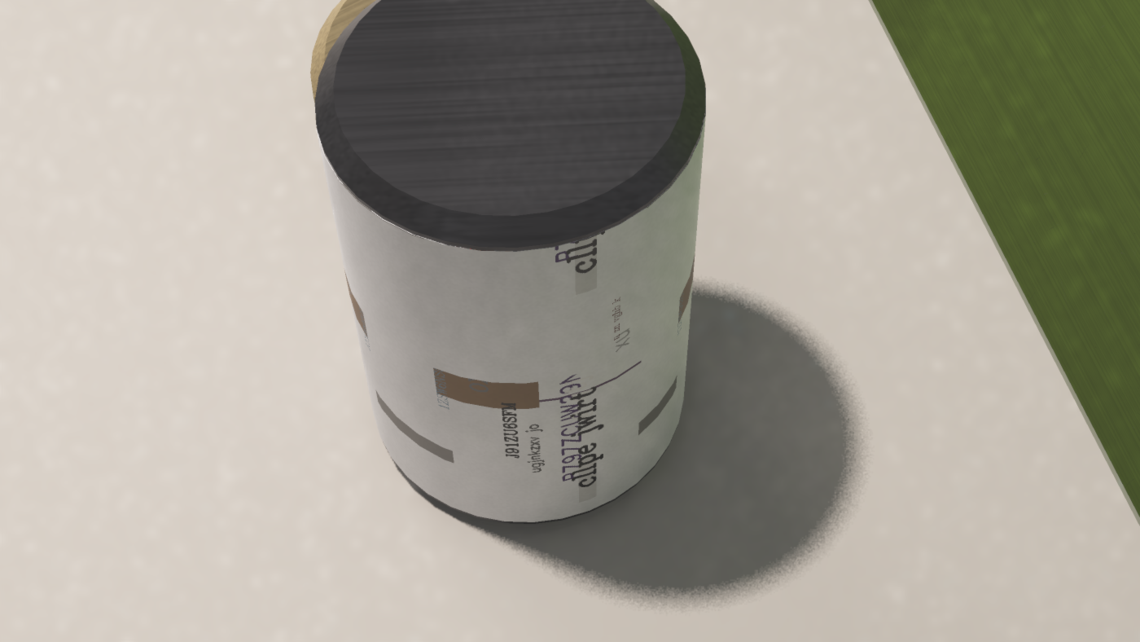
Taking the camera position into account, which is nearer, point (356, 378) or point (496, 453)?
point (496, 453)

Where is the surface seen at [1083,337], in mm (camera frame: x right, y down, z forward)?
(357, 12, 1185)

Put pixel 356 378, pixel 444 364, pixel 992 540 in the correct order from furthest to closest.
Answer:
pixel 356 378 > pixel 992 540 > pixel 444 364

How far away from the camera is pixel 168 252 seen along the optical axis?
435 millimetres

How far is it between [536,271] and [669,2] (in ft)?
0.65

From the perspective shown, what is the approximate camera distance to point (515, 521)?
0.38 m

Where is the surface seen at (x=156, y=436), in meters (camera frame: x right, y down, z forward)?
(-0.098, 0.027, 0.403)

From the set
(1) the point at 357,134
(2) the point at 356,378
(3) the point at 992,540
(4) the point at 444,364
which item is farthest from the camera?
(2) the point at 356,378

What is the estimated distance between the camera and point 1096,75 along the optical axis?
3.549ft

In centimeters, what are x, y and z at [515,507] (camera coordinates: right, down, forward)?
(-1.2, 4.1, 37.8)

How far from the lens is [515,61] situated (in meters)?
0.32

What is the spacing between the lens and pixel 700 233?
0.44 m

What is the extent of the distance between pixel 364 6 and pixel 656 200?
15.6cm

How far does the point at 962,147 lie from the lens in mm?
1324

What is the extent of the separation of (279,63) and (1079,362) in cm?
85.6

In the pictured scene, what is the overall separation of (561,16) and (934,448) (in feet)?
0.47

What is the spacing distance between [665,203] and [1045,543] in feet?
0.45

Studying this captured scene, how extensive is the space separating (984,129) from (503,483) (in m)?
0.98

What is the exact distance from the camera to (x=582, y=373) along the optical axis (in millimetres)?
338

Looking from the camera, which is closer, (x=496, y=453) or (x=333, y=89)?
(x=333, y=89)

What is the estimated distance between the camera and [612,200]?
0.30 meters

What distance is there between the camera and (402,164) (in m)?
0.31
